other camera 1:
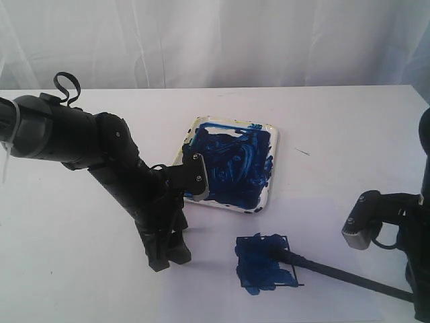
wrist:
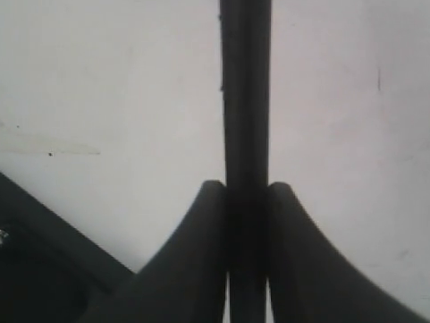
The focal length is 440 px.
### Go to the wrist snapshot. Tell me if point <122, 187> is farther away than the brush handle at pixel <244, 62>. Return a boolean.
true

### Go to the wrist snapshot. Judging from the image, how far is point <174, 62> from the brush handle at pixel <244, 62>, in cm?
8.2 cm

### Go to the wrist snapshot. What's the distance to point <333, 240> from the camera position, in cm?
21.3 cm

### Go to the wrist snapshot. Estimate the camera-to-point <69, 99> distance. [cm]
18.8 cm

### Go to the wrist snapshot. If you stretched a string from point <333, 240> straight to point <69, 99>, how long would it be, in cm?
13.6 cm

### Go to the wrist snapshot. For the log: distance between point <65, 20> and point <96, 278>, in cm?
14.5 cm

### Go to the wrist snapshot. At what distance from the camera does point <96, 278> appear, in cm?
25.2 cm

